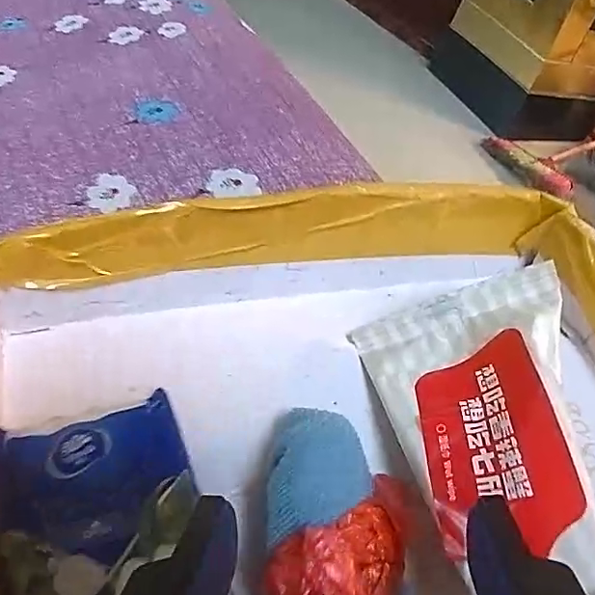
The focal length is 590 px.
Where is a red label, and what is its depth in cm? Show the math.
Pixel: (491, 430)
Opposite edges: (429, 476), (561, 430)
Size in pixels = sqrt((561 - 429)^2 + (476 - 430)^2) = 140 px
Real size: about 4.0 cm
Depth = focal length * real size / size in pixels = 590 * 4.0 / 140 = 16.9 cm
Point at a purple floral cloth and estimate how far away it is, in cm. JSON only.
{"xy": [90, 113], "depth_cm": 26.7}
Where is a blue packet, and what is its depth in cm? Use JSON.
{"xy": [78, 487], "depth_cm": 13.8}
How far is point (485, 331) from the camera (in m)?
0.192
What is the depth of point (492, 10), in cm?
177.8
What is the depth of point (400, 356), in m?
0.203
